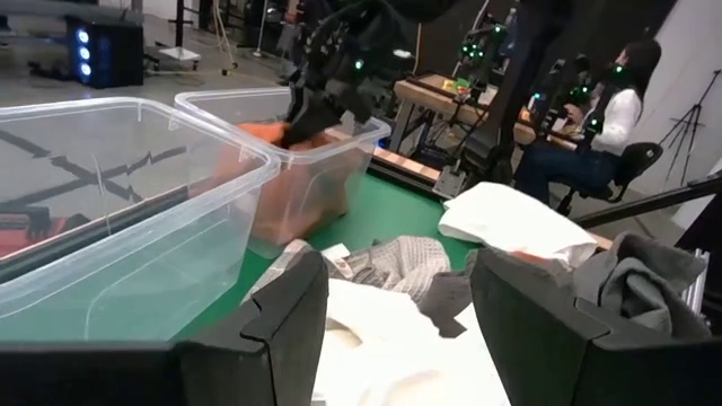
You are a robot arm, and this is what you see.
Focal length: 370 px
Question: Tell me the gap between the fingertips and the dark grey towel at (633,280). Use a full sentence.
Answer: The gap from the gripper tips to the dark grey towel at (633,280) is around 29.4 cm.

